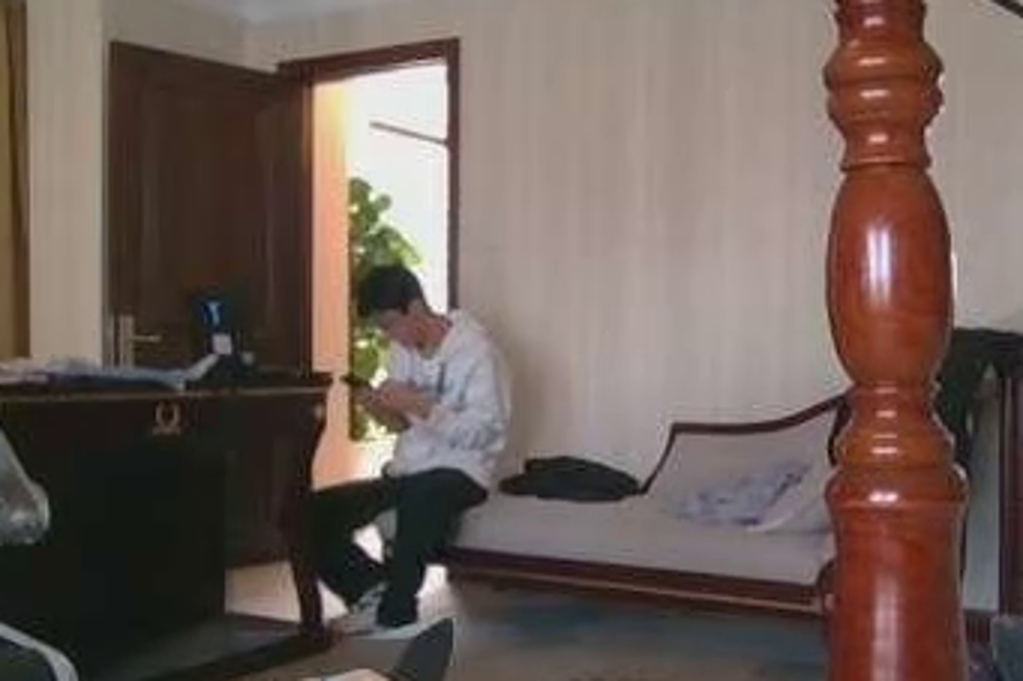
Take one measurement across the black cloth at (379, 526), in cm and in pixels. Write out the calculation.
Real size ~ 45.0 cm
Opposite edges: (338, 593), (411, 476)
Size in pixels = sqrt((411 - 338)**2 + (593 - 476)**2) = 138 px
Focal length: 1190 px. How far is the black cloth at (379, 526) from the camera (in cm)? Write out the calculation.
Distance = focal length * real size / size in pixels = 1190 * 45.0 / 138 = 388.0 cm
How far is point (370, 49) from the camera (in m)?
4.796
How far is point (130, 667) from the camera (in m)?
2.915
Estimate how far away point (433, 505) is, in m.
3.631
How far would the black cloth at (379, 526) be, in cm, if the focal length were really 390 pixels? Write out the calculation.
Distance = focal length * real size / size in pixels = 390 * 45.0 / 138 = 127.2 cm
